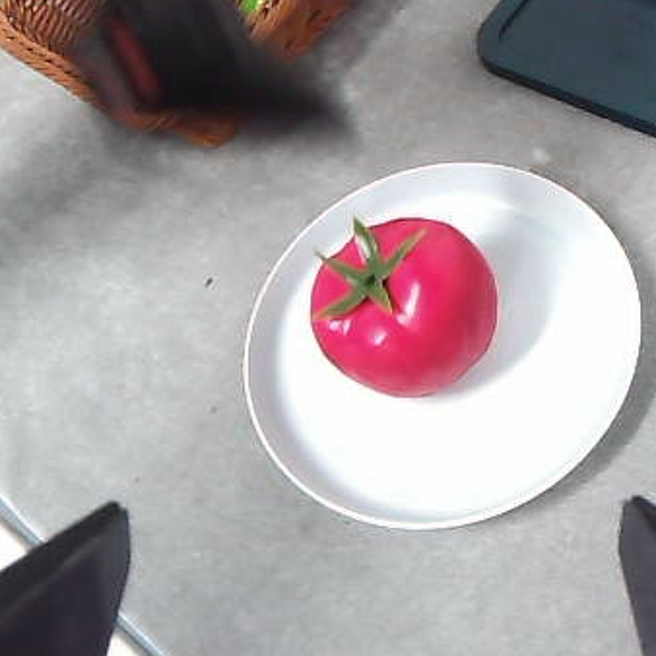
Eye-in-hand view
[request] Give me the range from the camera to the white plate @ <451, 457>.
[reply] 38.2 centimetres.
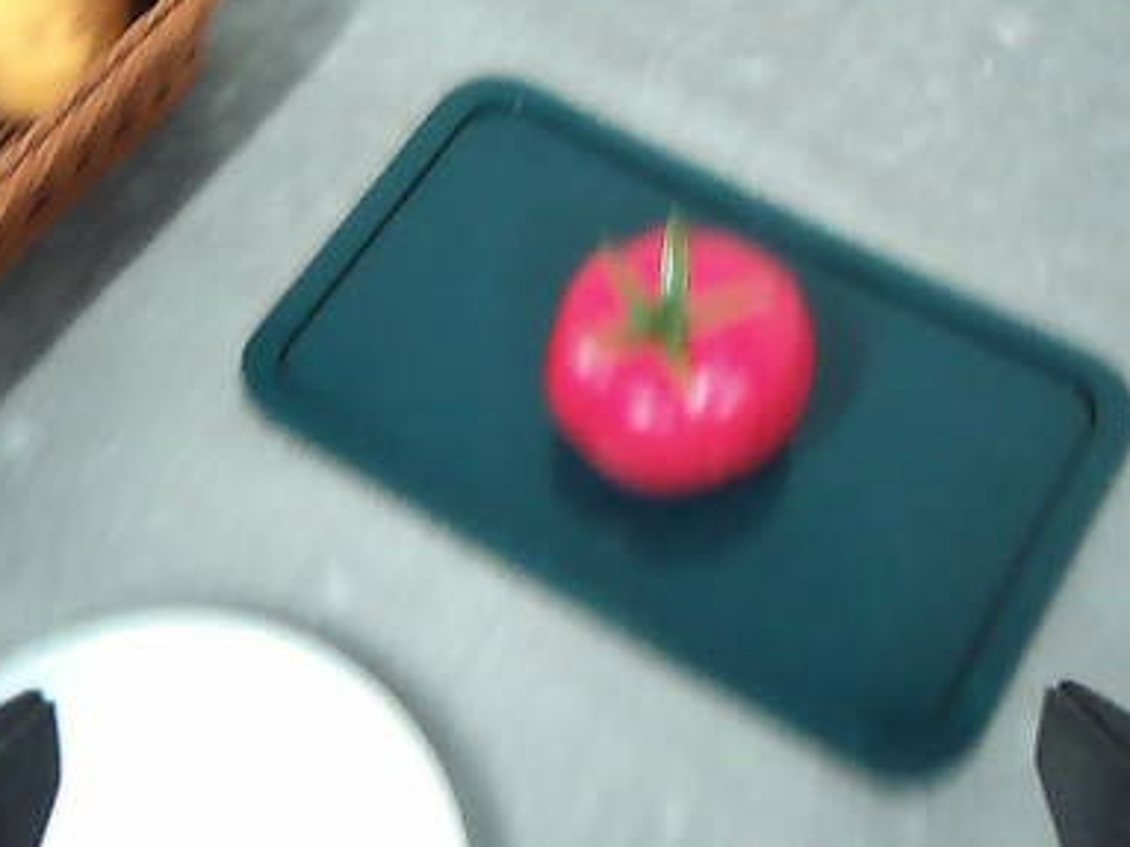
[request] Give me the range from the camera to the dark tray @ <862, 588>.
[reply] 41.1 centimetres.
